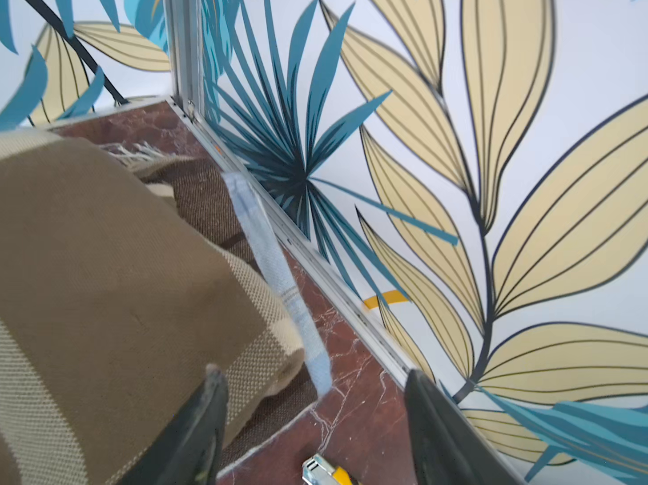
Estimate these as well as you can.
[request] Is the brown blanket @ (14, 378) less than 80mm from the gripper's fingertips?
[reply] No.
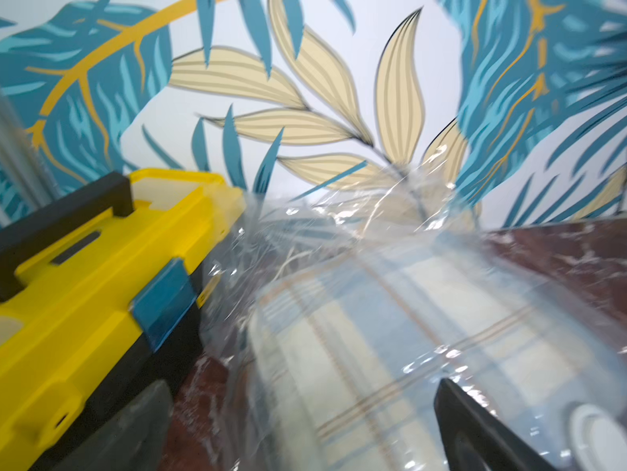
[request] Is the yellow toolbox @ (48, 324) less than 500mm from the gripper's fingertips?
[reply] Yes.
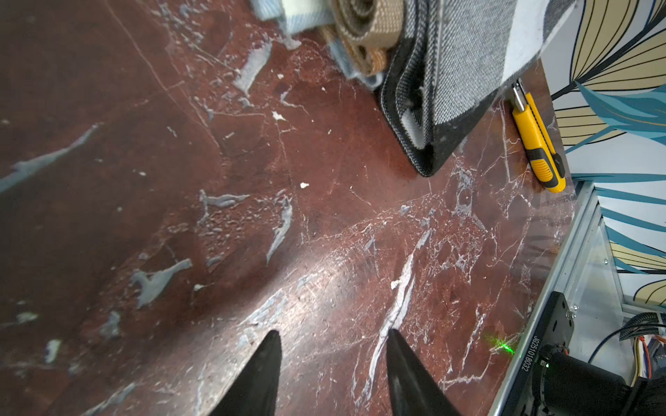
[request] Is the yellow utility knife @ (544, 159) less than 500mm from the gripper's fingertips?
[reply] Yes.
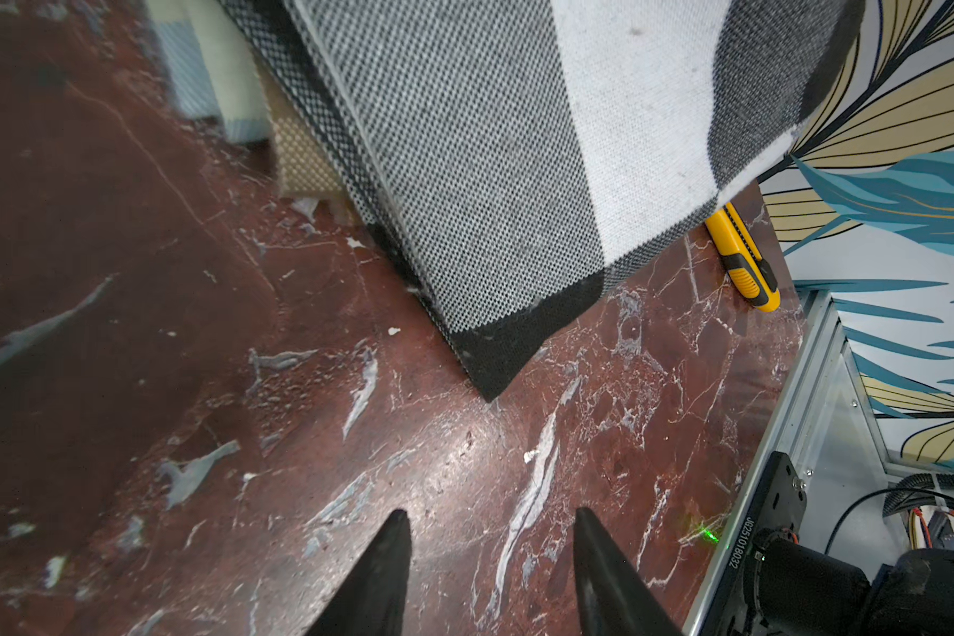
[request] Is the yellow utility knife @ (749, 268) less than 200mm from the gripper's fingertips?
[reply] No.
